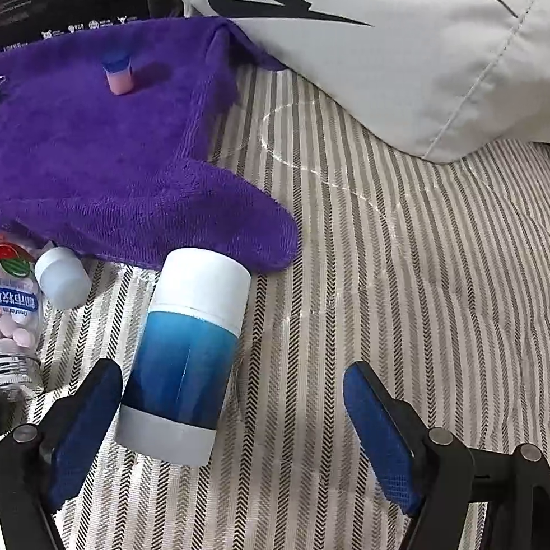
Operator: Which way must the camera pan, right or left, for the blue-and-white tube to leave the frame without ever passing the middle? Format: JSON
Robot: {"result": "right"}
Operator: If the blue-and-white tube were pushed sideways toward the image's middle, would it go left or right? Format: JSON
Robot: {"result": "right"}
